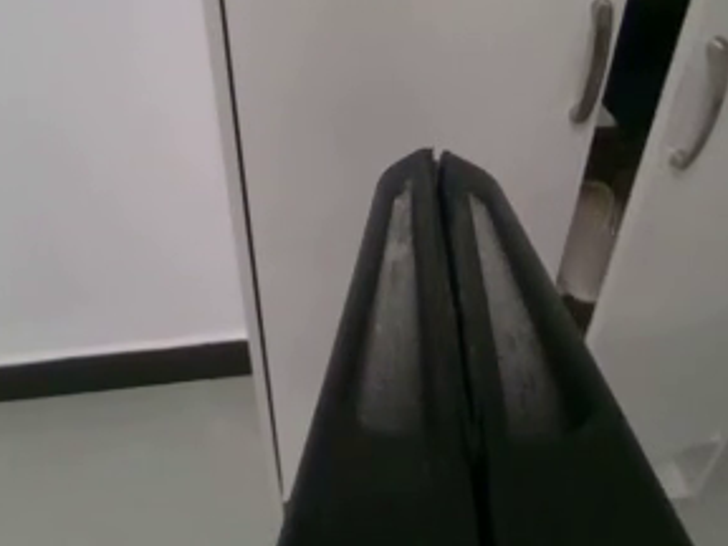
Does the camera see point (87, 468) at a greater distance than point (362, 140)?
Yes

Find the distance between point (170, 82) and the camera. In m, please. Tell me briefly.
0.80 meters, roughly.

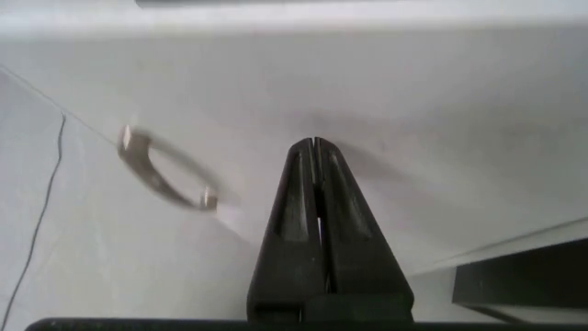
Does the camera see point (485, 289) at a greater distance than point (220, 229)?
No

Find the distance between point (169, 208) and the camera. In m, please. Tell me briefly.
0.93 meters, roughly.

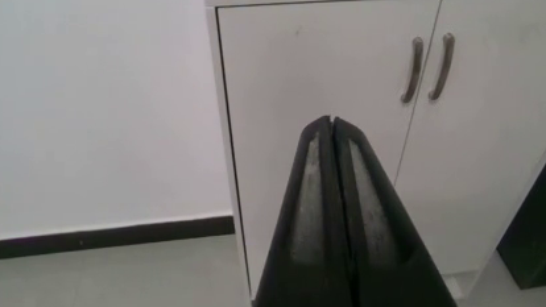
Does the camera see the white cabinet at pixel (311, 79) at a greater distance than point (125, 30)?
No

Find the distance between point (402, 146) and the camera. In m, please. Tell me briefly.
0.61 meters, roughly.

